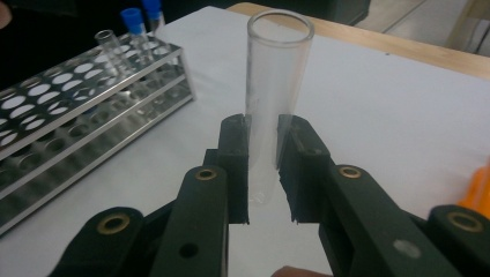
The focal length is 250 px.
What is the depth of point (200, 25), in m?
0.49
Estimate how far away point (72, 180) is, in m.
0.24
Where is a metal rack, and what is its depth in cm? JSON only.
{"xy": [76, 111], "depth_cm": 22.3}
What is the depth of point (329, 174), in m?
0.08
